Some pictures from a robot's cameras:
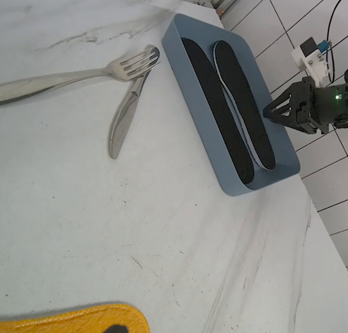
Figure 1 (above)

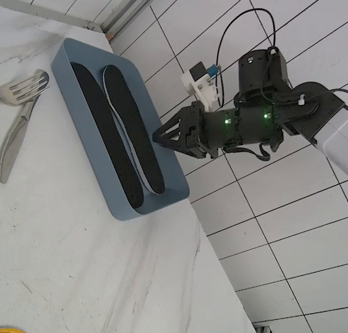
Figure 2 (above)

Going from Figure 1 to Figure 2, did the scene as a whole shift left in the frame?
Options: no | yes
yes

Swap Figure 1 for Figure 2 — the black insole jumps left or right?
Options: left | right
left

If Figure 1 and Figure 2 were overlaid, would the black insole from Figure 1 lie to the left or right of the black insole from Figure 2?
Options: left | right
right

